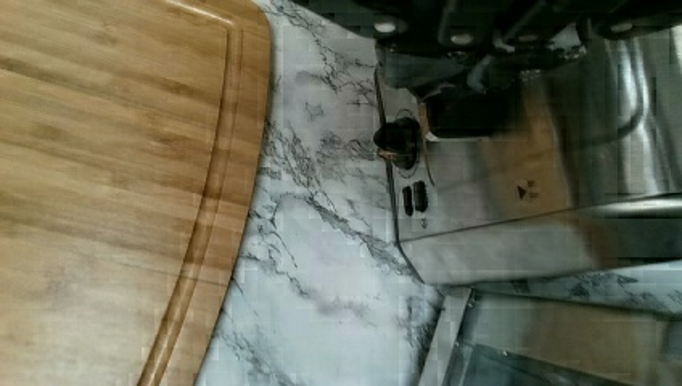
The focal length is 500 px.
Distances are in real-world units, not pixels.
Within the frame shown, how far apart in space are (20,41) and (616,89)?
0.920 ft

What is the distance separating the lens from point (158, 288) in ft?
0.841

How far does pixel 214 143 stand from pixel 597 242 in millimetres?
200

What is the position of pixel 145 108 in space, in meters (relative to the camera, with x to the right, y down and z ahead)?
(-0.111, -0.043, 0.271)

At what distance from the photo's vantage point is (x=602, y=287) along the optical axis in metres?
0.359

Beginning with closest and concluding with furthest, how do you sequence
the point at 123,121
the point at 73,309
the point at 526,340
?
the point at 526,340 → the point at 73,309 → the point at 123,121

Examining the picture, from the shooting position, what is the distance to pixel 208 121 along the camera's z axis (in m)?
0.280

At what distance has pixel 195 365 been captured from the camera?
0.837ft

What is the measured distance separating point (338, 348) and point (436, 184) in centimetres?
11.9

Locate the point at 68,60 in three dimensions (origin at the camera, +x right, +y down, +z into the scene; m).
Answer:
(-0.149, -0.068, 0.264)

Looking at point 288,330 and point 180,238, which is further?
point 288,330

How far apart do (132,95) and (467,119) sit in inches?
7.15

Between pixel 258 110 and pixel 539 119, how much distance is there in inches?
6.46

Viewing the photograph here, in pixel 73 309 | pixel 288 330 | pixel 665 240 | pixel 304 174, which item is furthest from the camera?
pixel 304 174

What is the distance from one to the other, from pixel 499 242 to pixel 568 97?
0.214 feet

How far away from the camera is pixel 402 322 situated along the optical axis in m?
0.310

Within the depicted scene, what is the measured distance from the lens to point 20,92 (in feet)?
0.834

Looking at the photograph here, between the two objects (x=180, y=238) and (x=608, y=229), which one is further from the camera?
(x=180, y=238)

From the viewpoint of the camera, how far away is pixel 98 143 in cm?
26.1

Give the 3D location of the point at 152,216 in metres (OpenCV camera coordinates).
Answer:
(-0.104, 0.015, 0.262)

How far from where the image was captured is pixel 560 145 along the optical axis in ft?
0.580

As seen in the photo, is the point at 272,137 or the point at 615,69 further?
the point at 272,137

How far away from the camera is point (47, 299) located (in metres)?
0.241
